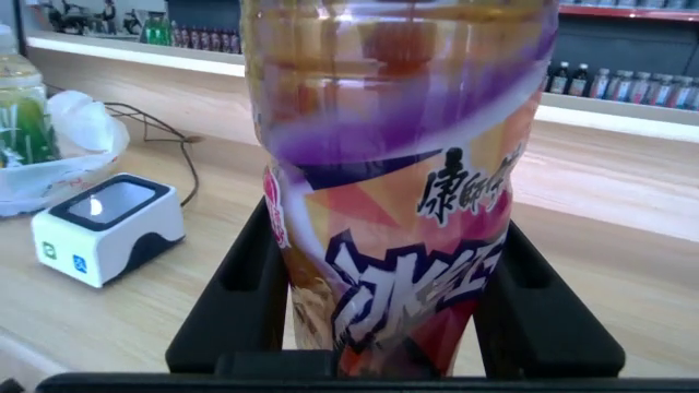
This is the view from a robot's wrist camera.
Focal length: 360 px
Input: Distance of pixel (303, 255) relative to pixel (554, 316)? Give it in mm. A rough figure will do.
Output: It comes to 54 mm.
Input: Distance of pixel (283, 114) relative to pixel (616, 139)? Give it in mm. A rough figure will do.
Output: It comes to 563 mm.
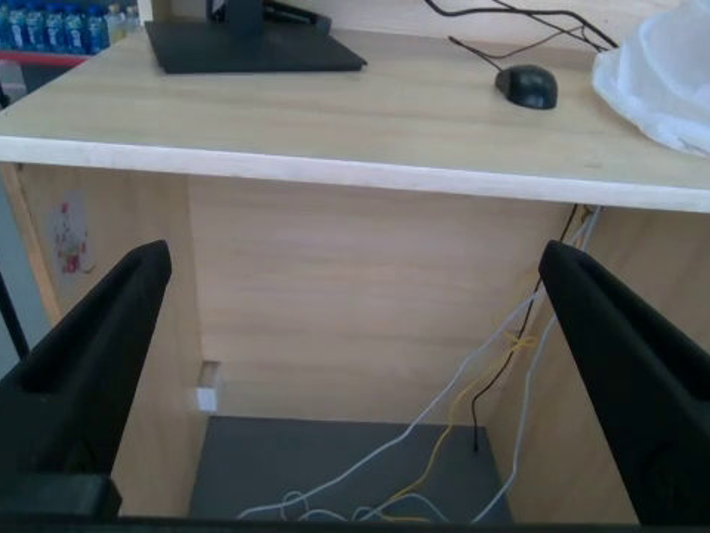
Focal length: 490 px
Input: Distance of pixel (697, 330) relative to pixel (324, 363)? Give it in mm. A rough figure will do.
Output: It comes to 726 mm.
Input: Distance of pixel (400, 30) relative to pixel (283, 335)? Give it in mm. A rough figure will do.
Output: It comes to 661 mm.
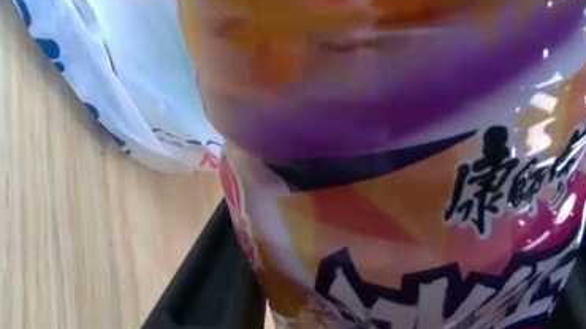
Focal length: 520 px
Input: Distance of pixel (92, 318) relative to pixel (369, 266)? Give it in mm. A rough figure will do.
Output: It comes to 159 mm.
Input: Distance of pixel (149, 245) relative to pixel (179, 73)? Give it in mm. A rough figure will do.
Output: It comes to 80 mm.
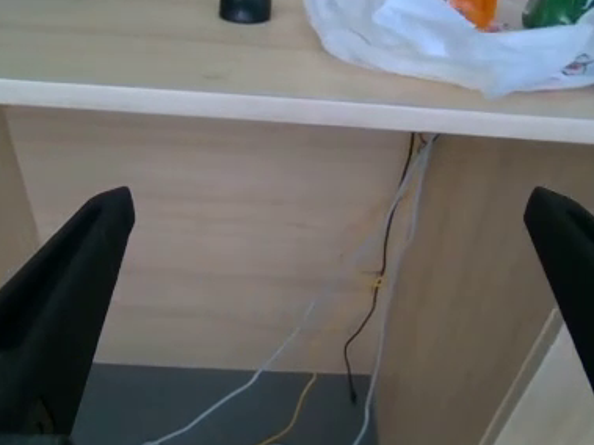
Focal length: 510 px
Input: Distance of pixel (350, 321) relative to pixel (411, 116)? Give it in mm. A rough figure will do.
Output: It comes to 877 mm.
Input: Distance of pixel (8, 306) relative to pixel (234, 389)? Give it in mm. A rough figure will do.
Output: It comes to 1207 mm.
